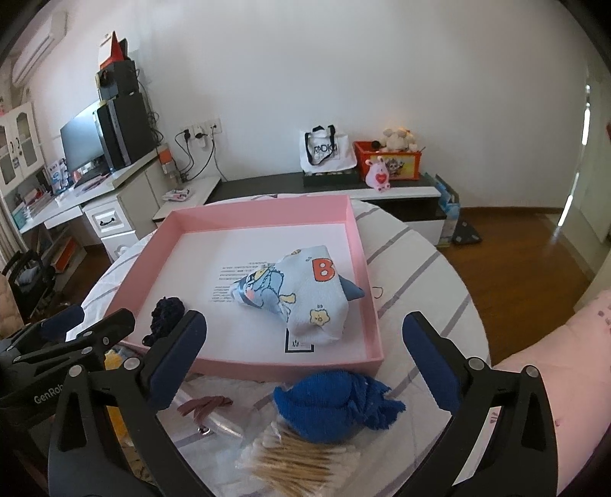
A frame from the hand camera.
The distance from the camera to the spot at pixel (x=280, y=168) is 128 cm.
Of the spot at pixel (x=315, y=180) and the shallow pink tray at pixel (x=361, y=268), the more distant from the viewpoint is the spot at pixel (x=315, y=180).
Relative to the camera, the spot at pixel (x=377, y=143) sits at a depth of 111 cm.
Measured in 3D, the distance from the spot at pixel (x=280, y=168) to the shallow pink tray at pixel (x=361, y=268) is 116 cm.
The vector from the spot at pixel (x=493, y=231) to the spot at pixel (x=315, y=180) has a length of 139 cm.
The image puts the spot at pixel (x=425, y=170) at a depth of 126 cm.
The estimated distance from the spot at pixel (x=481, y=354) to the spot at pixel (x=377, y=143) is 117 cm.
